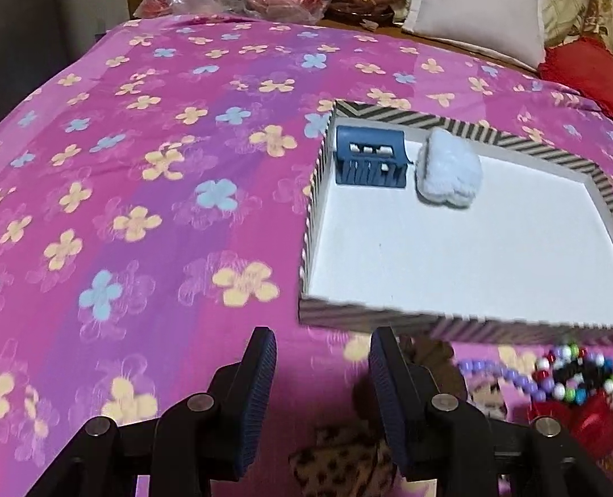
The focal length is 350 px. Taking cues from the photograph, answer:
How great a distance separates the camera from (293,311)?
22.4cm

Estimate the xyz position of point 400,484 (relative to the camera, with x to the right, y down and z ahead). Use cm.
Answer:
(5.0, 13.1, 15.6)

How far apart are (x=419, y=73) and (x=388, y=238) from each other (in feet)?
1.189

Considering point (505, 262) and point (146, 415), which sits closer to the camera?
point (146, 415)

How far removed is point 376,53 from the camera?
1.715 feet

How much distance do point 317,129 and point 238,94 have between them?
0.133 m

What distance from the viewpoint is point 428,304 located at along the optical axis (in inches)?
8.93

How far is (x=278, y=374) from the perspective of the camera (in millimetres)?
197

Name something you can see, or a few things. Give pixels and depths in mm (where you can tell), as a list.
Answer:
- leopard bow [342, 479]: 137 mm
- red cushion [609, 93]
- striped-rim tray [484, 320]: 179 mm

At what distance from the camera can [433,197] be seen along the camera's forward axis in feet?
0.895

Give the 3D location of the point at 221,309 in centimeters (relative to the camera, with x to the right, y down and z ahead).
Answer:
(-5.6, 4.0, 22.2)

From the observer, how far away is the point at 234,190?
29.1cm

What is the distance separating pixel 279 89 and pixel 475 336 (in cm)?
36.3

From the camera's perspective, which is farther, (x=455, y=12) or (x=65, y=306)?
(x=455, y=12)

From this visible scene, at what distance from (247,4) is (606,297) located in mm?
895

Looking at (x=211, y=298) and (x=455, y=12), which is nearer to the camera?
(x=211, y=298)

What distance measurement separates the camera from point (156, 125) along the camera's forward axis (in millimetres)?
358

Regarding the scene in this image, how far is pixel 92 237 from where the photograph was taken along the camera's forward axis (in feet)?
0.834
